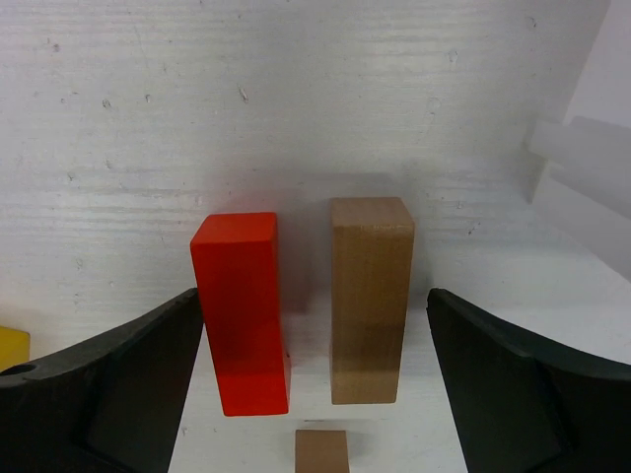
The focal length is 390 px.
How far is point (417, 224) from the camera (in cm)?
14.1
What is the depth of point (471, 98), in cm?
12.2
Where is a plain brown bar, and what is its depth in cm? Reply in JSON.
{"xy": [373, 229], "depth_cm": 11.5}
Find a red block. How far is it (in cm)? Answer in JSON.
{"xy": [233, 245], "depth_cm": 11.5}
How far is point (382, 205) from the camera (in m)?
0.128
